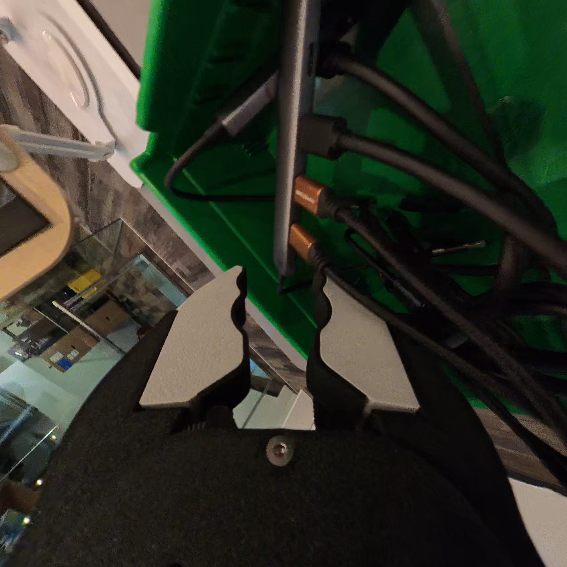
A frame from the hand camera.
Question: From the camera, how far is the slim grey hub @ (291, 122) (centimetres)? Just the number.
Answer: 9.1

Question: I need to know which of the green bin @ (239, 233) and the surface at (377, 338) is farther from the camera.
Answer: green bin @ (239, 233)

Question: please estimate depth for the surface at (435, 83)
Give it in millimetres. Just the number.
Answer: 124

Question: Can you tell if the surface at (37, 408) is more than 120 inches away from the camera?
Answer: Yes.

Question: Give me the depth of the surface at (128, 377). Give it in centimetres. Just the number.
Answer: 6.7

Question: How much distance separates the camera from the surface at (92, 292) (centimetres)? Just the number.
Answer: 424.0

